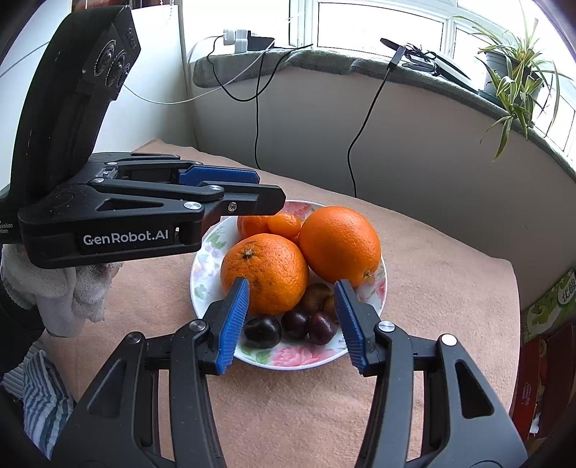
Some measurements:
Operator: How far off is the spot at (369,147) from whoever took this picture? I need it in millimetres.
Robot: about 377 mm
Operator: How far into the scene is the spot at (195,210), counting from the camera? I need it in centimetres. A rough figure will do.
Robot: about 8 cm
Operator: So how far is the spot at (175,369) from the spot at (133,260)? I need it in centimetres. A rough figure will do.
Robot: about 24 cm
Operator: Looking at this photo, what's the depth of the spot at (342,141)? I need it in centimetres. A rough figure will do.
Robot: about 40 cm
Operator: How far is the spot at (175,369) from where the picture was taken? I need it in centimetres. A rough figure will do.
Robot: about 5 cm
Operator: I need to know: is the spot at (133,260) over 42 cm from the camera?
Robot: no
